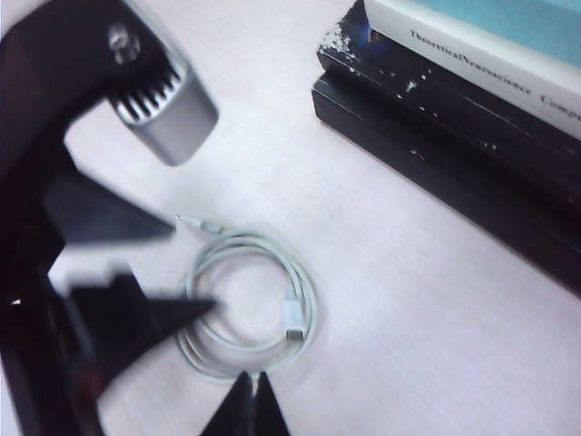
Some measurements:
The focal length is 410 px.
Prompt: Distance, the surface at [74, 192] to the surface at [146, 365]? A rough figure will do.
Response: It comes to 4 inches.

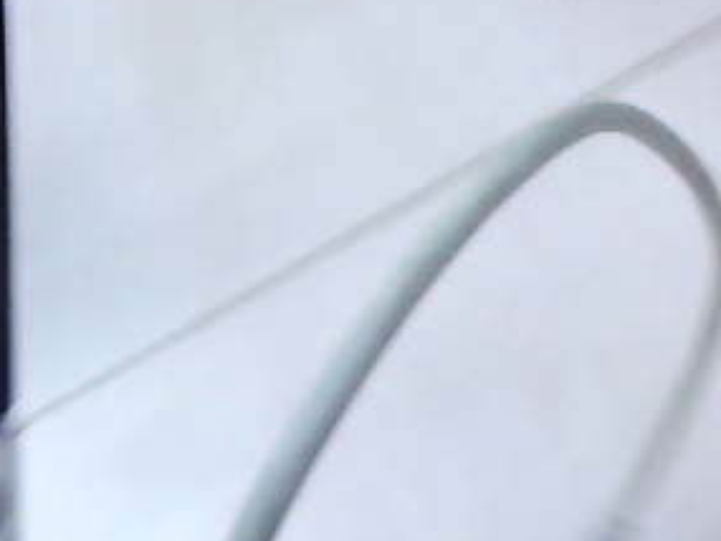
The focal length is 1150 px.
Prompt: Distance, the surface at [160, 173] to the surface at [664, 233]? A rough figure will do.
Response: It comes to 9 inches.

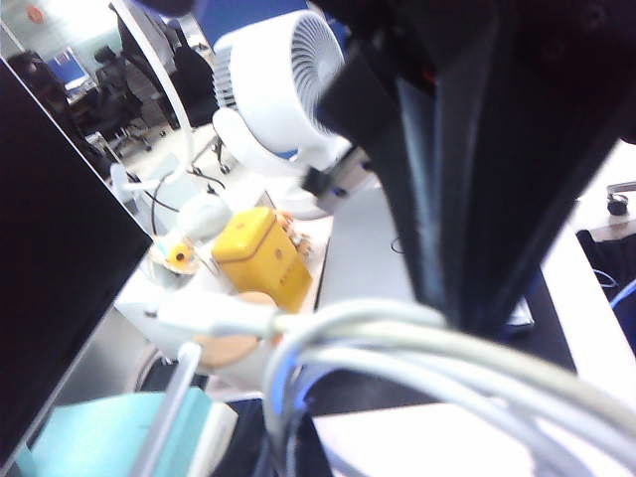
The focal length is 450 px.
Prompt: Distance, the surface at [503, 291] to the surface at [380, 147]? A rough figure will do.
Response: It comes to 2 inches.

